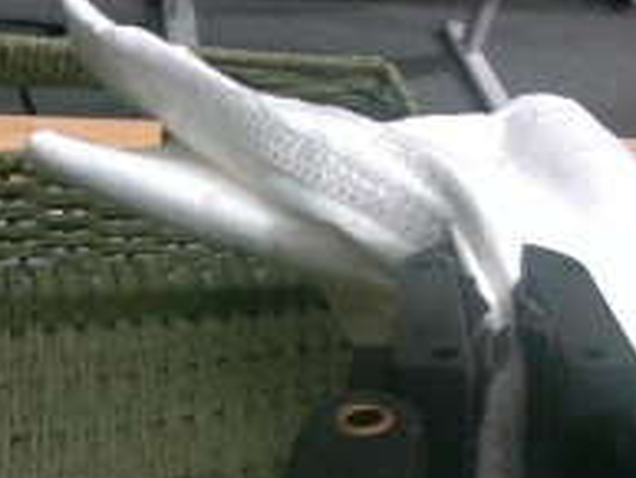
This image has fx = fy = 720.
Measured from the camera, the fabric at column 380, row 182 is 12 cm away.
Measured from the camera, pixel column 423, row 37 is 197 cm away.
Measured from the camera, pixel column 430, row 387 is 8 cm away.
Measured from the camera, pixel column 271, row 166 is 13 cm away.
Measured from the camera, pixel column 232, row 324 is 34 cm away.
